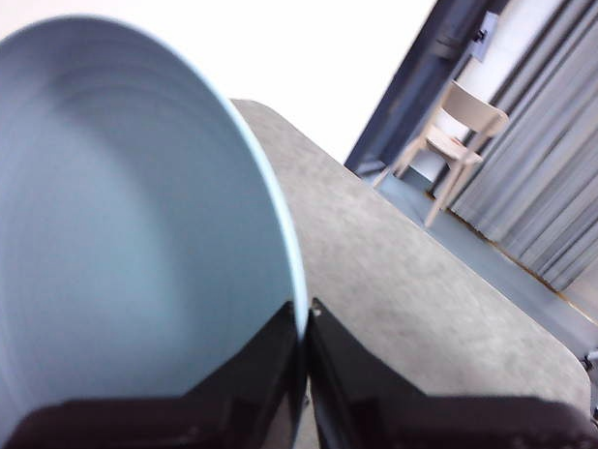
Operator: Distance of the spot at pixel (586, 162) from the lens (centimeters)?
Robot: Somewhere near 265.6 cm.
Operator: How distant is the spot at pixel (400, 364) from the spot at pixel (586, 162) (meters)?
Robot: 2.761 m
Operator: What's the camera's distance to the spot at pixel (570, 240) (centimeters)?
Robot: Roughly 282.4 cm from the viewpoint.
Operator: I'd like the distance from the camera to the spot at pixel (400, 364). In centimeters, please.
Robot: About 49.3 cm.
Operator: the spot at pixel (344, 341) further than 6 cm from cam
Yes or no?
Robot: Yes.
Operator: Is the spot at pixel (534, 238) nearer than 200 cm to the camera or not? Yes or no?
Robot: No.
